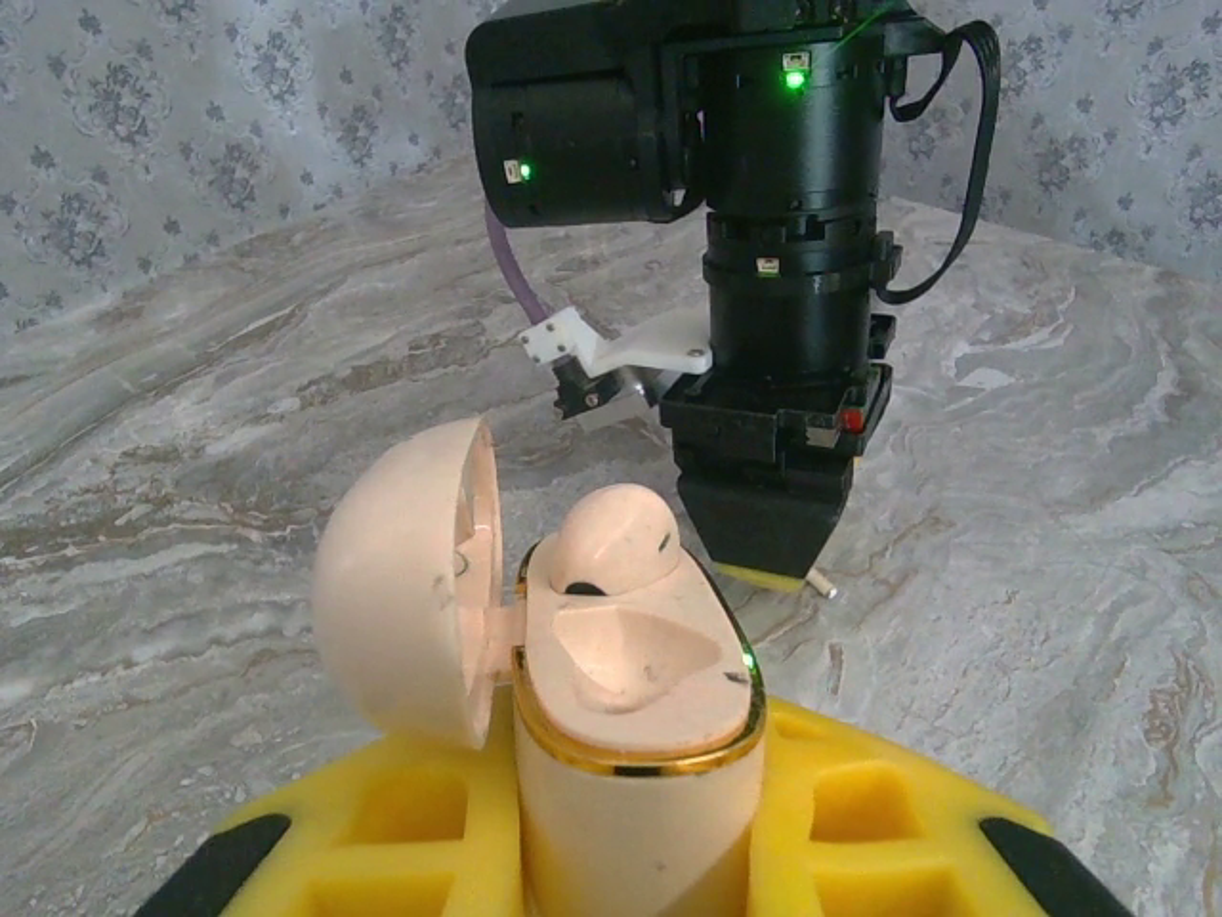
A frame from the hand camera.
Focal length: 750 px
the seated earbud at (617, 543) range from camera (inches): 2.8
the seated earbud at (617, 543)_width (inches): 0.5
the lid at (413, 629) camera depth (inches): 2.3
